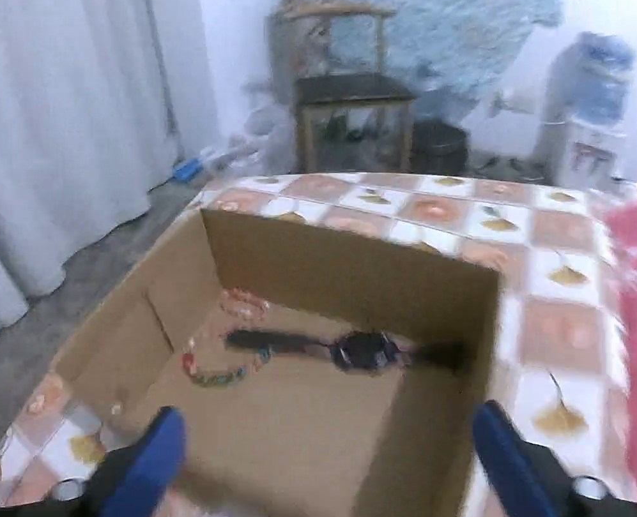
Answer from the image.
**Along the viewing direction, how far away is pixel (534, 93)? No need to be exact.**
1.5 metres

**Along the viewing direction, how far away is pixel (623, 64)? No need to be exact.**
1.1 metres

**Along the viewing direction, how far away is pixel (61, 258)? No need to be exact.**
1.3 metres

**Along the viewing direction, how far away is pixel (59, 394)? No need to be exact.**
0.3 metres

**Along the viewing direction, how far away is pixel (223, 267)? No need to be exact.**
0.4 metres

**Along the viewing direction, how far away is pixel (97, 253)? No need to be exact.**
1.3 metres

